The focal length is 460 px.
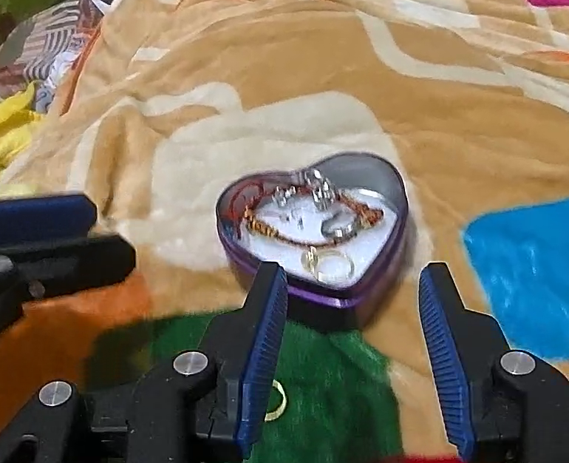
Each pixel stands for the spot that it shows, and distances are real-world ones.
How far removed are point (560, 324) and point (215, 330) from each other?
0.170 m

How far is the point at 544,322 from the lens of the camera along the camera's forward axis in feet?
0.615

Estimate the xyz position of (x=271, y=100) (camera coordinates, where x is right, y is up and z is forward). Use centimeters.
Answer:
(-1.1, 9.6, 32.9)

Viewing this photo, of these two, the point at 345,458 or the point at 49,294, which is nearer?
the point at 49,294

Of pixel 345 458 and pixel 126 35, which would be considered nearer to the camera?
pixel 345 458

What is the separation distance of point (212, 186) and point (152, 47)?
30.6 centimetres

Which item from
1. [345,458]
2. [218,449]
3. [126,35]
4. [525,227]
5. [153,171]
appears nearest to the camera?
[218,449]

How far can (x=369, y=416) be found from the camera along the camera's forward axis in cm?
18.2

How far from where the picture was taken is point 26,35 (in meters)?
1.019

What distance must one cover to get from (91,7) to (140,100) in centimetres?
77.5

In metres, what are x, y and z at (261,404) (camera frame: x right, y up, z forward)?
(-0.005, -0.033, 0.084)

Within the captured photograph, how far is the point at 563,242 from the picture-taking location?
0.213m

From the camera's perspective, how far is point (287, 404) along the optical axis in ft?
0.638

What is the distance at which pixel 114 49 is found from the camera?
1.844ft

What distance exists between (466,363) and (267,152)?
9.73 inches

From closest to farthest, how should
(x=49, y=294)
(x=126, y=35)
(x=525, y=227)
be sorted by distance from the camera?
(x=49, y=294), (x=525, y=227), (x=126, y=35)

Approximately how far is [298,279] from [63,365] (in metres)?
0.126

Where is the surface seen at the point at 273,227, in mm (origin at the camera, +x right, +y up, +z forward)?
(-6, 2, 236)

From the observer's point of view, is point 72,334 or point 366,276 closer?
point 366,276

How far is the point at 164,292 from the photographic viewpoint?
0.246 m

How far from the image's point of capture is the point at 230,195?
0.803ft

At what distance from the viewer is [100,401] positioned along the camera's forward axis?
7.9 centimetres
